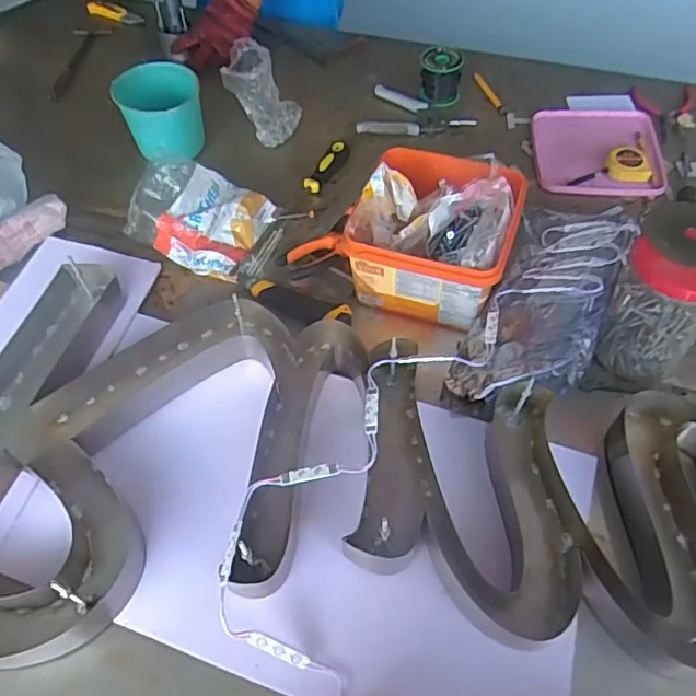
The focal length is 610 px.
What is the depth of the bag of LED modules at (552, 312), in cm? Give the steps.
Edge pixels: (586, 214), (484, 418)
Actual size ≈ 27.0 cm
Size in pixels = sqrt((586 - 484)^2 + (418 - 214)^2) = 228 px
Distance from the camera = focal length * actual size / size in pixels = 610 * 27.0 / 228 = 72.2 cm
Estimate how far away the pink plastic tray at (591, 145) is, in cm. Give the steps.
Edge pixels: (532, 153), (662, 155)
Actual size ≈ 20.4 cm
Size in pixels = sqrt((662 - 532)^2 + (155 - 153)^2) = 130 px
Distance from the camera = focal length * actual size / size in pixels = 610 * 20.4 / 130 = 95.7 cm
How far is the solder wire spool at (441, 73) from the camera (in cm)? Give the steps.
Edge pixels: (441, 46), (441, 107)
Actual size ≈ 10.2 cm
Size in pixels = 107 - 46 = 61 px
Distance from the camera = focal length * actual size / size in pixels = 610 * 10.2 / 61 = 102.0 cm
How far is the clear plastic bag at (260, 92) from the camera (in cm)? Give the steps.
Edge pixels: (234, 43), (289, 139)
Actual size ≈ 17.6 cm
Size in pixels = sqrt((289 - 234)^2 + (139 - 43)^2) = 111 px
Distance from the camera = focal length * actual size / size in pixels = 610 * 17.6 / 111 = 96.7 cm
